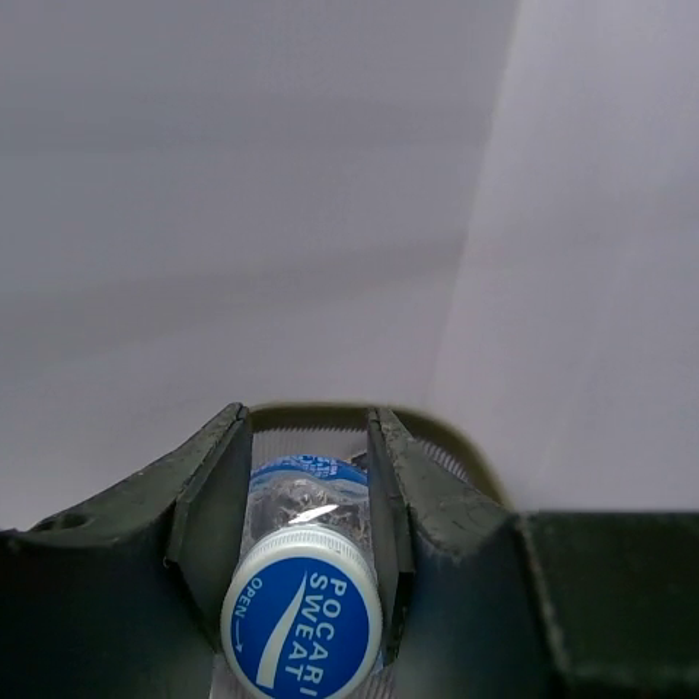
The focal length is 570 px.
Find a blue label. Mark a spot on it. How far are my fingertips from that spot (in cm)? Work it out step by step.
Where the fingertips would meet: pixel (309, 419), depth ≈ 14.9 cm
Blue label: pixel (300, 622), depth ≈ 9.9 cm
Ahead = object depth − fingertip depth = 9.9 − 14.9 = -5.0 cm
Right of the fingertips ≈ 0.0 cm
Down from the fingertips ≈ 3.0 cm
Total distance = √(ahead² + right² + down²) = √((-5.0)² + 0.0² + 3.0²) = 5.8 cm
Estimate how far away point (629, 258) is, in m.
0.710
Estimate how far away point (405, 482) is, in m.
0.092
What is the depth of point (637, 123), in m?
0.667
